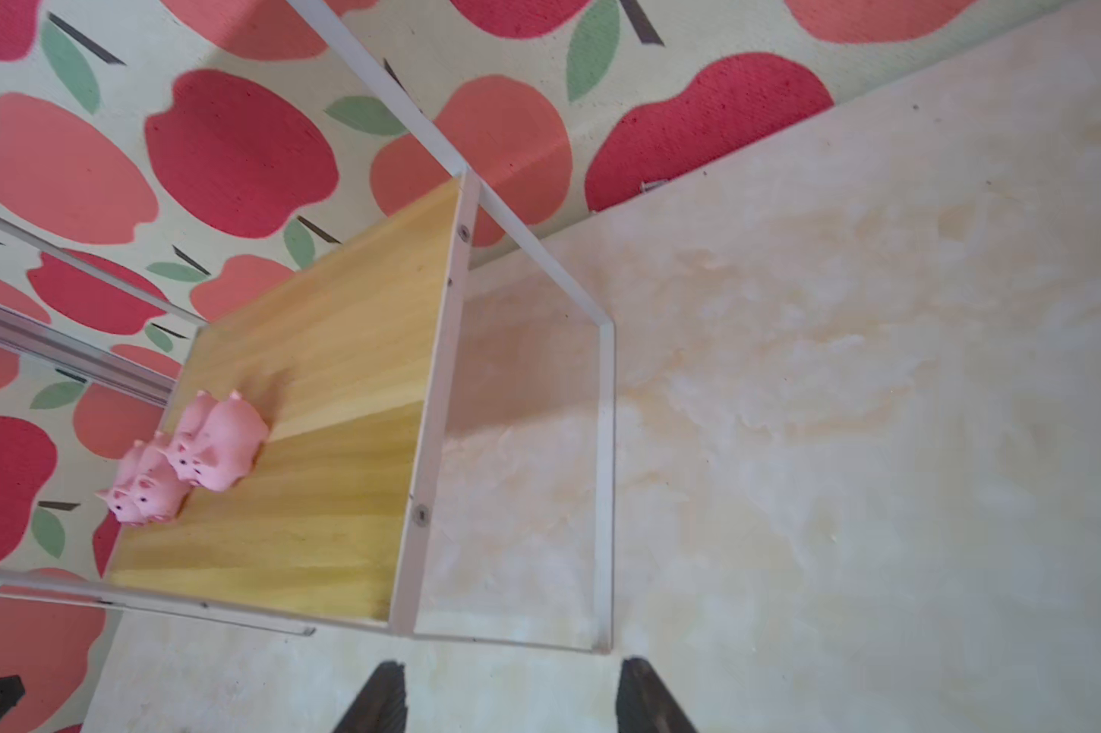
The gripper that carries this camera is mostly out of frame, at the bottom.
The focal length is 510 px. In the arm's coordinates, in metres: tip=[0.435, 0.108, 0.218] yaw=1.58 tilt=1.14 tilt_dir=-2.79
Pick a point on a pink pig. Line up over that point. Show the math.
Pink pig: at (221, 450)
Where the gripper would land: (766, 711)
Error right in the image ≈ -0.191 m
Error up in the image ≈ 0.110 m
Image right, in the arm's axes = (cos(yaw), sin(yaw)) = (cos(1.58), sin(1.58)) = (-0.009, 1.000)
Image up, in the arm's axes = (-sin(yaw), cos(yaw)) = (-1.000, -0.009)
Move = error right × image right + error up × image up = -0.191 × (-0.009, 1.000) + 0.110 × (-1.000, -0.009) = (-0.108, -0.192) m
Goal = tip + move = (0.435, 0.108) + (-0.108, -0.192) = (0.327, -0.084) m
Length of the move = √((-0.108)² + (-0.192)²) = 0.220 m
Lined up to begin with (within 0.02 m)? 0.220 ≥ 0.02, so no
